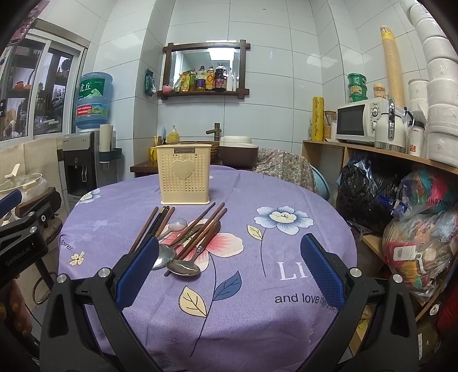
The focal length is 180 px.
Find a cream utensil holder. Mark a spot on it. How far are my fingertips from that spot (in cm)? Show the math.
Where the fingertips would meet: pixel (230, 233), depth ≈ 12.9 cm
Cream utensil holder: pixel (185, 174), depth ≈ 43.7 cm
Ahead = object depth − fingertip depth = 43.7 − 12.9 = 30.8 cm
Right of the fingertips ≈ -11.3 cm
Down from the fingertips ≈ -6.2 cm
Total distance = √(ahead² + right² + down²) = √(30.8² + (-11.3)² + (-6.2)²) = 33.4 cm
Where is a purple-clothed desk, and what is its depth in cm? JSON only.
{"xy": [258, 315], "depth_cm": 15.5}
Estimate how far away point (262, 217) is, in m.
0.404
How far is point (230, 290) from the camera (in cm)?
19.3
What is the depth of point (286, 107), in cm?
135.6
